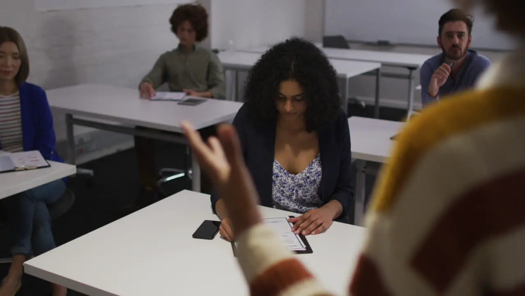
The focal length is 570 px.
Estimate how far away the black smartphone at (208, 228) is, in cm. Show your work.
Opposite edges: (192, 237), (220, 222)
Real span across the line of sight ≈ 9.6 cm
Span in the image = √((220 - 192)² + (237 - 222)²) = 32 px
Distance = focal length · real span / span in the image = 570 · 9.6 / 32 = 171.0 cm
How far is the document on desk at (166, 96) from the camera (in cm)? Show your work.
Opposite edges: (153, 95), (185, 96)
Real span across the line of sight ≈ 20.3 cm
Span in the image = √((185 - 153)² + (96 - 95)²) = 32 px
Distance = focal length · real span / span in the image = 570 · 20.3 / 32 = 361.6 cm
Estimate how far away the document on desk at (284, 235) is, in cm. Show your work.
Opposite edges: (273, 217), (302, 250)
Real span across the line of sight ≈ 13.1 cm
Span in the image = √((302 - 273)² + (250 - 217)²) = 44 px
Distance = focal length · real span / span in the image = 570 · 13.1 / 44 = 169.7 cm
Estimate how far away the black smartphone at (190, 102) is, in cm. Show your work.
Opposite edges: (177, 103), (206, 99)
Real span across the line of sight ≈ 18.6 cm
Span in the image = √((206 - 177)² + (103 - 99)²) = 29 px
Distance = focal length · real span / span in the image = 570 · 18.6 / 29 = 365.6 cm
